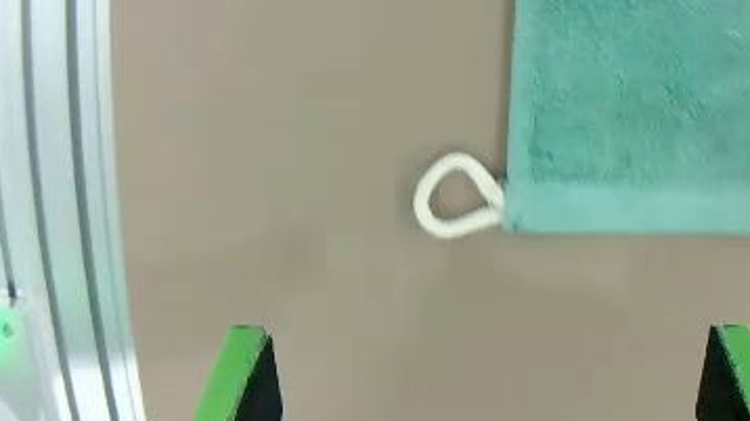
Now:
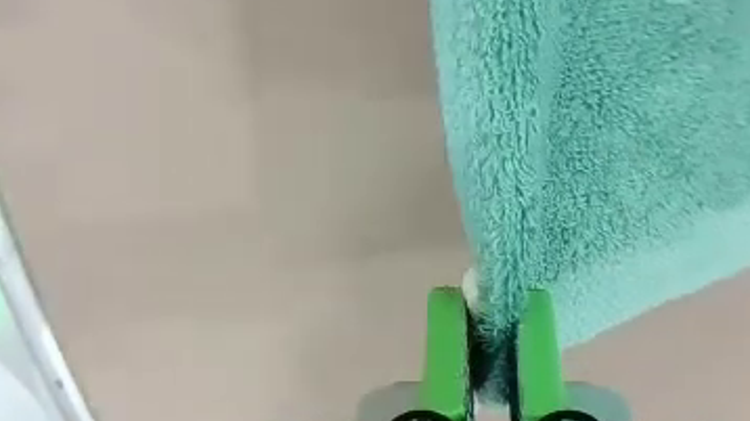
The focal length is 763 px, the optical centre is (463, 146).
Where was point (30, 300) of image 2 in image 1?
[50, 346]
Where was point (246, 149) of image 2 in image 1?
[361, 189]
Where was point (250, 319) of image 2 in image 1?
[327, 350]
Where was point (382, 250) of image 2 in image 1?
[461, 294]
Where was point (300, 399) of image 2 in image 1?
out of view
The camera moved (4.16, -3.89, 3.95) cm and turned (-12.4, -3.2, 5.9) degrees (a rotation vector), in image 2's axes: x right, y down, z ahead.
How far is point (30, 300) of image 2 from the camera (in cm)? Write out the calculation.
Same point in image 1: (50, 346)
Lens distortion: too large to triangulate
Depth ≈ 40.5 cm
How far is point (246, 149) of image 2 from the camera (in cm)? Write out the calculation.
Same point in image 1: (361, 189)
Lens distortion: small
Corrected for the turn = (361, 189) rotated by (12.4, 3.2, -5.9) degrees = (400, 31)
Disparity in x = 400 − 246 = 154 px
Pixels from centre = 400 − 463 = -63 px
Depth = (focal length × move right − pixels from centre × move ahead) / disparity = (763 × 4.16 − (-63) × 3.95) / 154 = (3174.08 − (-248.85)) / 154 = 3422.93 / 154 = 22.2 cm
